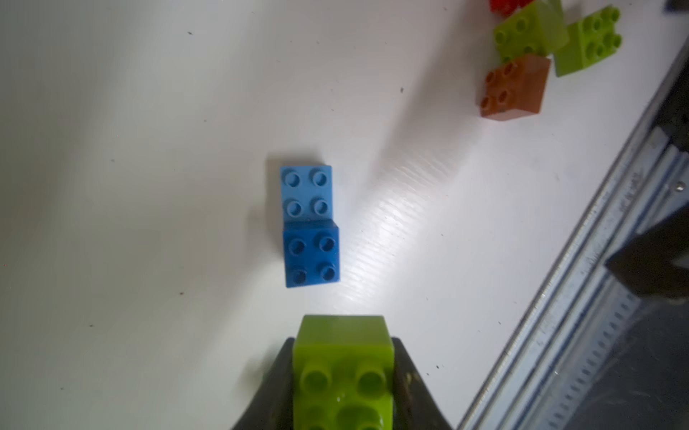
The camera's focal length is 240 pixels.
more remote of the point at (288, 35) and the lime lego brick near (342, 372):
The point at (288, 35).
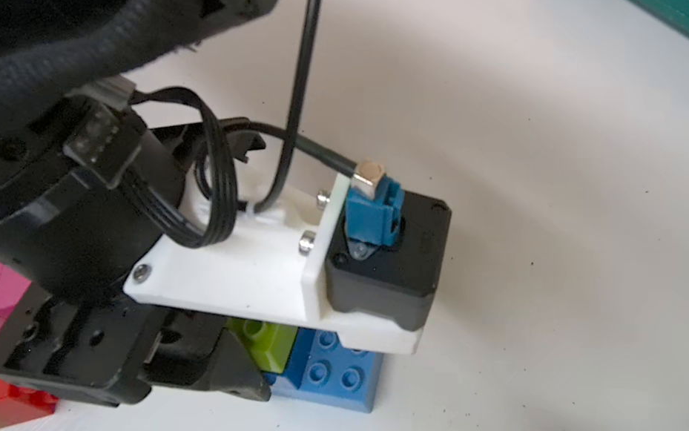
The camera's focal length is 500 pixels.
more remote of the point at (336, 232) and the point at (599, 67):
The point at (599, 67).
